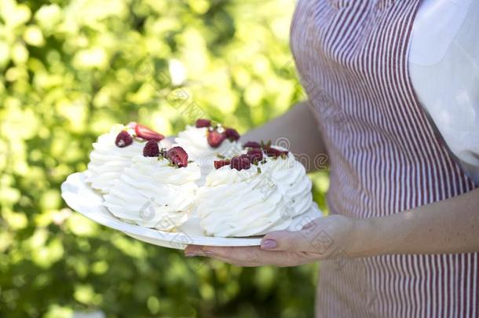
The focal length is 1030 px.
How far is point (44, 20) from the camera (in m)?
1.464
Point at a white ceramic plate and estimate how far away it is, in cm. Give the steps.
Location: (151, 235)
Opposite edges: (61, 195), (318, 217)
Size in the image = sqrt((318 - 61)**2 + (217 - 195)**2) = 258 px
Actual size ~ 26.4 cm
Depth = focal length * actual size / size in the image = 1030 * 26.4 / 258 = 105.4 cm
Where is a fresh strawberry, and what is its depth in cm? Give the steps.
Location: (148, 133)
Opposite edges: (135, 129), (163, 138)
Size in the image = sqrt((163 - 135)**2 + (138 - 129)**2) = 29 px
Actual size ~ 3.3 cm
Depth = focal length * actual size / size in the image = 1030 * 3.3 / 29 = 117.2 cm
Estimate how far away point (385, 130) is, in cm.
106.9
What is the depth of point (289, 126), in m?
1.257
